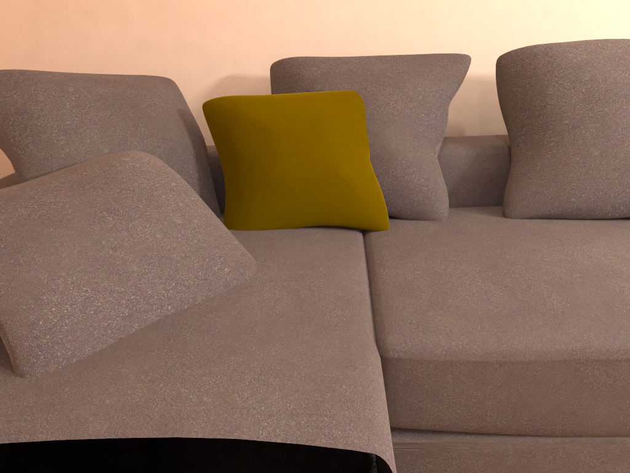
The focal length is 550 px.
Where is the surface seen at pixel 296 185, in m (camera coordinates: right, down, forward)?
(-0.06, -0.17, 1.75)

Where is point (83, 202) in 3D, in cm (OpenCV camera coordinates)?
(-53, -8, 126)

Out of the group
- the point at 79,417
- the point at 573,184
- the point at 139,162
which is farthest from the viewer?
the point at 573,184

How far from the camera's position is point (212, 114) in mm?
1860

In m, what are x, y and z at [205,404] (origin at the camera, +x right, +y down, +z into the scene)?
(-0.19, 0.29, 0.94)

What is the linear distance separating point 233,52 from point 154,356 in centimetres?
164

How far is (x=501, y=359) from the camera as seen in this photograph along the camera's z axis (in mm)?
1149

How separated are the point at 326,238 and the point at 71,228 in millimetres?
786

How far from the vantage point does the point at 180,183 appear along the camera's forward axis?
1.46 metres

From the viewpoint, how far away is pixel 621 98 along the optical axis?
1721 millimetres

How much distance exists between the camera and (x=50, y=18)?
7.66ft

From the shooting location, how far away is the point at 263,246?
1.64m

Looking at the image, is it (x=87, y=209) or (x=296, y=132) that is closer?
(x=87, y=209)

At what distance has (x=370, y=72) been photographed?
1.98 metres

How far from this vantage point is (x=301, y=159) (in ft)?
5.76

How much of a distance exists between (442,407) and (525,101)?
115cm

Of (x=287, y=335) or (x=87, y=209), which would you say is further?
(x=87, y=209)

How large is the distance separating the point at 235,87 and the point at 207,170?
0.58 metres

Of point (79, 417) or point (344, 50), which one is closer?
point (79, 417)

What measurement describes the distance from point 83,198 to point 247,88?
4.21 feet

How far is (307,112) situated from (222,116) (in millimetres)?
286

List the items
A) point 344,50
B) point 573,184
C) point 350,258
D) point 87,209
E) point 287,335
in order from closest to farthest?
1. point 287,335
2. point 87,209
3. point 350,258
4. point 573,184
5. point 344,50

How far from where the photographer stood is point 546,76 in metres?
1.81
